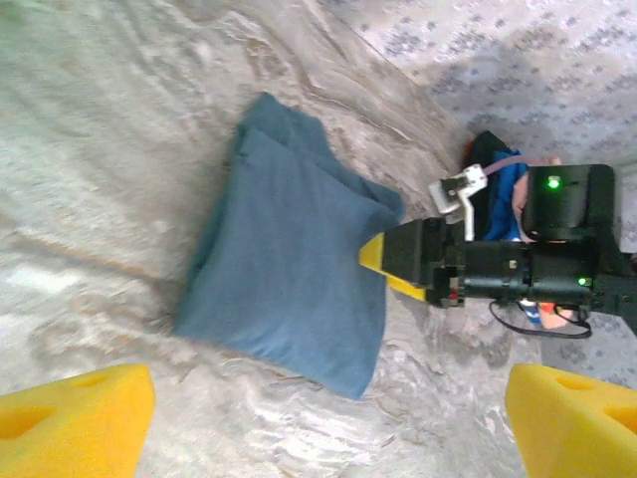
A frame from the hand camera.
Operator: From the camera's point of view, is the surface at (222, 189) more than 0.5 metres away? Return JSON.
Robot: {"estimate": false}
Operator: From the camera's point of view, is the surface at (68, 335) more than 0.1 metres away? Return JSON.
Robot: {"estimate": true}
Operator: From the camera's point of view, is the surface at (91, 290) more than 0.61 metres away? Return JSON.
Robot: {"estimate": false}
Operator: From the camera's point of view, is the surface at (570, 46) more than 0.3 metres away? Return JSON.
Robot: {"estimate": true}
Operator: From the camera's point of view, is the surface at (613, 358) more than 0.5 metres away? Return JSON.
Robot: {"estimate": true}
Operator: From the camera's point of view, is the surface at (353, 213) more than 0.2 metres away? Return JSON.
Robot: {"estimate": true}
